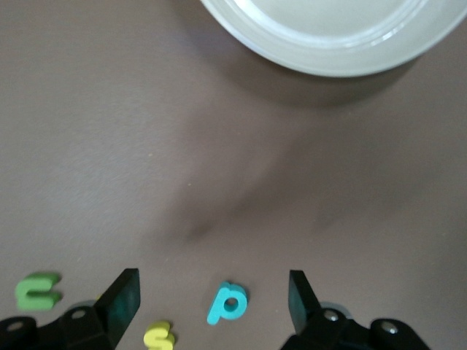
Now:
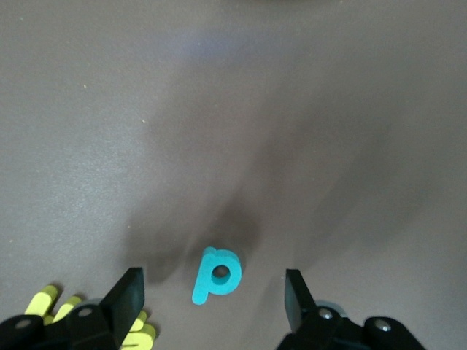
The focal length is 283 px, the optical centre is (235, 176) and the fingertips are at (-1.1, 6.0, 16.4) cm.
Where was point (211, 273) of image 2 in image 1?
[223, 302]
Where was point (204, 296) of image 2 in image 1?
[216, 318]
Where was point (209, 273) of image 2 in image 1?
[222, 302]
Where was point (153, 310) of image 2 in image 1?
[175, 323]
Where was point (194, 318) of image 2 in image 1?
[206, 333]
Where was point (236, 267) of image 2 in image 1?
[243, 300]
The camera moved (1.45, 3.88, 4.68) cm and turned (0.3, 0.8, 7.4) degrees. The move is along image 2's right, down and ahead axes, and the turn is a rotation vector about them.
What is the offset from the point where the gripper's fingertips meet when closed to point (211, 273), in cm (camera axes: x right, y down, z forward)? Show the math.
In image 1: (223, 302)
Lens distortion: small
Corrected for the turn = (223, 302) rotated by (-0.3, -0.8, -7.4) degrees = (235, 305)
Parallax in y = 305 - 273 = 32 px
Pixels from centre = 305 - 176 = 129 px
Depth = (focal length × move down - pixels from centre × move ahead) / parallax = (283 × 3.88 - 129 × 4.68) / 32 = (1098.04 - 603.72) / 32 = 494.32 / 32 = 15.4 cm
Right of the camera = (x - centre x) × depth / focal length = (211 - 235) × 15.4 / 283 = -1.3 cm
Down from the camera = (y - centre y) × depth / focal length = (273 - 176) × 15.4 / 283 = 5.3 cm
Offset = (right, down, depth) - fingertips = (-1.3, 5.3, 15.4) - (-1.1, 6.0, 16.4) = (-0.2, -0.7, -1.0) cm
Between the fingers? yes
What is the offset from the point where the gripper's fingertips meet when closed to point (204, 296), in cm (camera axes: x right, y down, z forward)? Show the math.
In image 1: (216, 318)
Lens distortion: small
Corrected for the turn = (216, 318) rotated by (-0.3, -0.8, -7.4) degrees = (231, 321)
Parallax in x = 231 - 204 = 27 px
Pixels from centre = 231 - 235 = -4 px
Depth = (focal length × move right - pixels from centre × move ahead) / parallax = (283 × 1.45 - (-4) × 4.68) / 27 = (410.35 - (-18.72)) / 27 = 429.07 / 27 = 15.9 cm
Right of the camera = (x - centre x) × depth / focal length = (204 - 235) × 15.9 / 283 = -1.7 cm
Down from the camera = (y - centre y) × depth / focal length = (296 - 176) × 15.9 / 283 = 6.7 cm
Offset = (right, down, depth) - fingertips = (-1.7, 6.7, 15.9) - (-1.1, 6.0, 16.4) = (-0.6, 0.7, -0.5) cm
Between the fingers? yes
